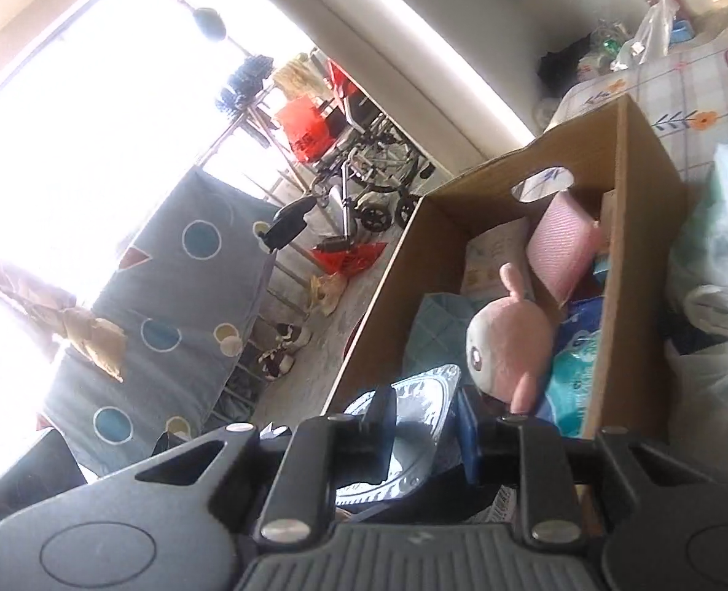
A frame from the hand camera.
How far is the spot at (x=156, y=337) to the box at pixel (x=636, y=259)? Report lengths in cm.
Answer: ~240.9 cm
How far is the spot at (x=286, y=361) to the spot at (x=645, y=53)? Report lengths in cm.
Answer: ~221.8 cm
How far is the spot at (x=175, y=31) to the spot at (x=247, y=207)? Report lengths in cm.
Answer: ~133.5 cm
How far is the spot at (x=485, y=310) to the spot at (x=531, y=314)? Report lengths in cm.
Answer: ~4.0 cm
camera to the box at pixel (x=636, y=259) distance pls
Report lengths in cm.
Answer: ~25.5 cm
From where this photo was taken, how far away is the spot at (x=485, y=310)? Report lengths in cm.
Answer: ~37.6 cm
